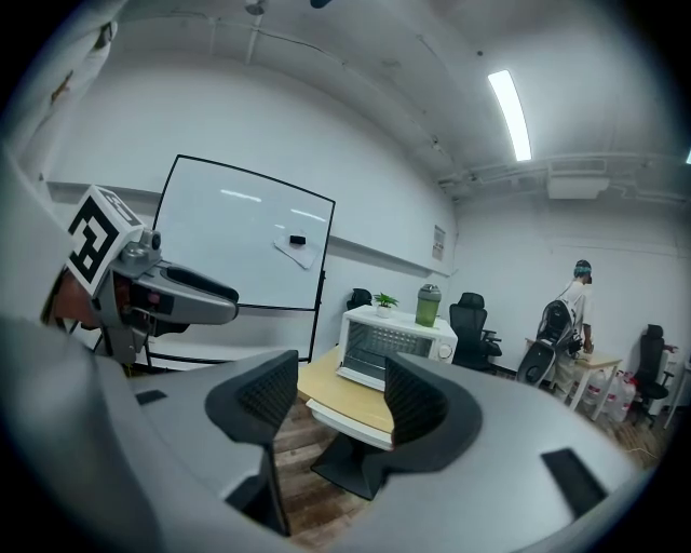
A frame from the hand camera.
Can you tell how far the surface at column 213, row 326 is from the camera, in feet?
3
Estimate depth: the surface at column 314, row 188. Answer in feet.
4
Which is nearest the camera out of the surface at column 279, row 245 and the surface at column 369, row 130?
surface at column 279, row 245
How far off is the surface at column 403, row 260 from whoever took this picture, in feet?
7
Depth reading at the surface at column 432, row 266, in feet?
8
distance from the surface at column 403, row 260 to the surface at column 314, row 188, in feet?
5
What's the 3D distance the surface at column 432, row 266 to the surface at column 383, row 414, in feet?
9
